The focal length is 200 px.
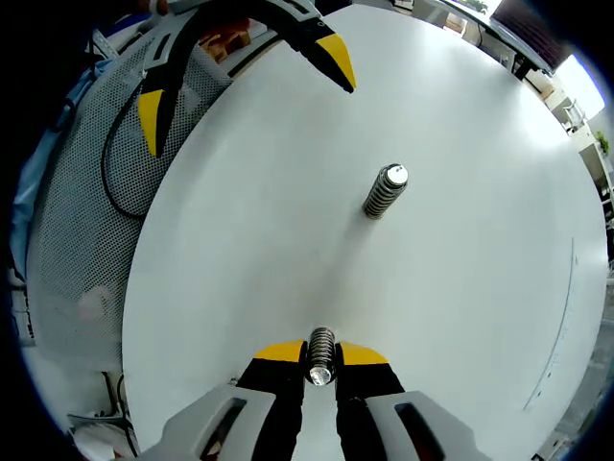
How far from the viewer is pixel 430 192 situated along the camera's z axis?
146 millimetres

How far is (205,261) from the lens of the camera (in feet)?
0.49

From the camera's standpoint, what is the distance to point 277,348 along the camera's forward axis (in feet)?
0.30

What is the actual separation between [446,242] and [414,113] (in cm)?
13.2

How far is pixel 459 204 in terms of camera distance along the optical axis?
143 millimetres

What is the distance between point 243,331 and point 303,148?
156 millimetres

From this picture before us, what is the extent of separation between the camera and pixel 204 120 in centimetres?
17.1

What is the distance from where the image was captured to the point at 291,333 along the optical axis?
0.14 m

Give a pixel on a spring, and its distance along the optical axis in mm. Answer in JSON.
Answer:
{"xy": [320, 344], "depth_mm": 101}

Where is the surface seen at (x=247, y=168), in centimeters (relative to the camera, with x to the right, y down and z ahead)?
(-5.9, -6.5, 15.7)

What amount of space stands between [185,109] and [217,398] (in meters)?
0.28

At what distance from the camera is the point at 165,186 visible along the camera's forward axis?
0.533ft

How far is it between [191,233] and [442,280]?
21.2 cm

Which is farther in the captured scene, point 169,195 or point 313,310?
point 169,195

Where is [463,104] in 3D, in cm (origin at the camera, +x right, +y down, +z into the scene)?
(18.7, -17.8, 15.8)

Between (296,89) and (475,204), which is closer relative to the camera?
(475,204)

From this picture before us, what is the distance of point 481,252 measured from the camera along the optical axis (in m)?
0.14
